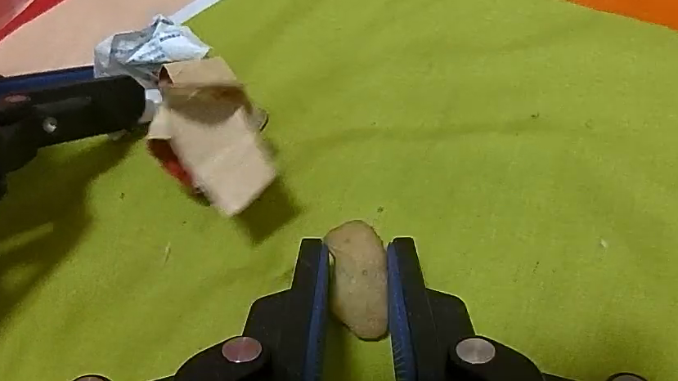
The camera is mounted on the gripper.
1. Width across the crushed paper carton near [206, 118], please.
To fit around the crushed paper carton near [206, 118], the fingers should spread 2.5 centimetres.
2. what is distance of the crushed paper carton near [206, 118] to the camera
Along the camera's viewing axis, the crushed paper carton near [206, 118] is 12.7 centimetres out.
